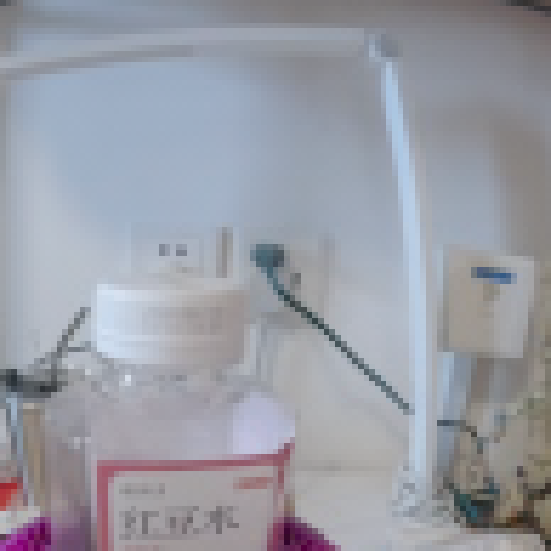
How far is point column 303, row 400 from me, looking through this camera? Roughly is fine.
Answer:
Around 44 cm.
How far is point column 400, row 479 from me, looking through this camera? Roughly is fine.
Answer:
Around 40 cm.
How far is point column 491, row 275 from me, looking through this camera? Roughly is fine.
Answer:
Around 38 cm.
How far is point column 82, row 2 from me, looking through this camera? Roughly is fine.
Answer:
Around 42 cm.
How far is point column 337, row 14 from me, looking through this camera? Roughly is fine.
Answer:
Around 41 cm.
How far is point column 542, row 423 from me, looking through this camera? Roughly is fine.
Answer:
Around 31 cm.
